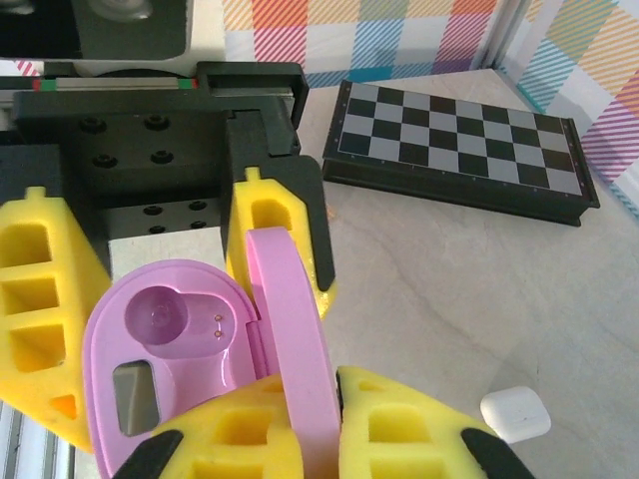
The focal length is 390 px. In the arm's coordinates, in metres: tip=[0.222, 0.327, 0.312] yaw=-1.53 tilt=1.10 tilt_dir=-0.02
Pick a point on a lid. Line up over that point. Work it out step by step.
Lid: pixel (290, 339)
Going straight down, the gripper lands at: (321, 388)
Error right in the image ≈ -0.009 m
Error up in the image ≈ -0.002 m
Image right, in the arm's axes = (cos(yaw), sin(yaw)) = (cos(-1.53), sin(-1.53)) = (0.041, -0.999)
Image up, in the arm's axes = (-sin(yaw), cos(yaw)) = (0.999, 0.041)
Move = error right · image right + error up · image up = -0.009 · (0.041, -0.999) + (-0.002) · (0.999, 0.041) = (-0.002, 0.009) m
New position = tip + move = (0.222, 0.327) + (-0.002, 0.009) = (0.220, 0.336) m
Distance to move = √((-0.002)² + 0.009²) = 0.009 m
Lined up before moving (within 0.02 m)? 0.009 < 0.02, so yes
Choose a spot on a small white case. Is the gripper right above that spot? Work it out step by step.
Small white case: pixel (515, 413)
Going straight down, the gripper lands at: (321, 388)
Error right in the image ≈ 0.214 m
Error up in the image ≈ 0.057 m (as if seen from straight overhead; perspective puts the point's pixel below the landing spot)
Image right, in the arm's axes = (cos(yaw), sin(yaw)) = (cos(-1.53), sin(-1.53)) = (0.041, -0.999)
Image up, in the arm's axes = (-sin(yaw), cos(yaw)) = (0.999, 0.041)
Move = error right · image right + error up · image up = 0.214 · (0.041, -0.999) + 0.057 · (0.999, 0.041) = (0.066, -0.211) m
New position = tip + move = (0.222, 0.327) + (0.066, -0.211) = (0.288, 0.116) m
Distance to move = √(0.066² + (-0.211)²) = 0.221 m
Lined up (within 0.02 m)? 0.221 ≥ 0.02, so no
